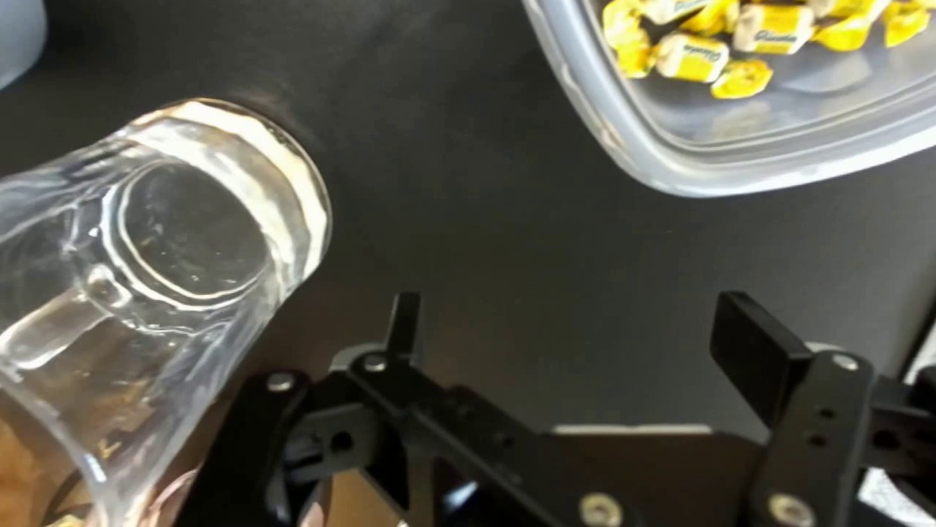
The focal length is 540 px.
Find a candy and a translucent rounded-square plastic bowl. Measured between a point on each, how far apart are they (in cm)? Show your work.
Candy: pixel (775, 26), depth ≈ 18.5 cm
Translucent rounded-square plastic bowl: pixel (839, 116), depth ≈ 17.9 cm
Gap across the image ≈ 3.7 cm
Depth gap = 18.5 − 17.9 = 0.6 cm
Total distance = √(gap across the image² + depth gap²) = √(3.7² + 0.6²) = 3.7 cm
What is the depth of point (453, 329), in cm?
26.7
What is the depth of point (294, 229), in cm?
20.8
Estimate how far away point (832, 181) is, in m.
0.223
